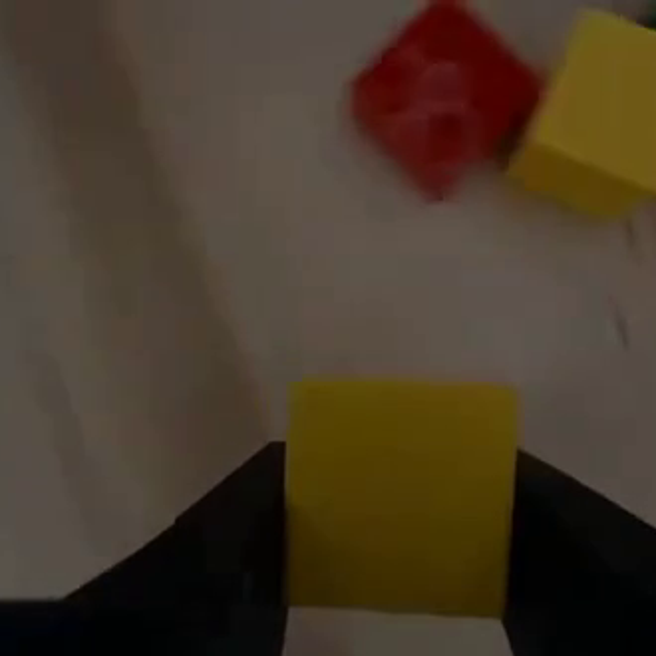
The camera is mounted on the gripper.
**If the camera may only move in a straight line, which of the yellow block located at x=402, y=446 or the red block located at x=446, y=90 is the shorter trip to bump?**
the yellow block

**Pulling a blind down over this picture from the top, which disappears first: the red block located at x=446, y=90 or the yellow block located at x=402, y=446?**
the red block

**If a depth cutoff kept only the closer of the red block located at x=446, y=90 and the yellow block located at x=402, y=446, would the red block located at x=446, y=90 be kept?**
no

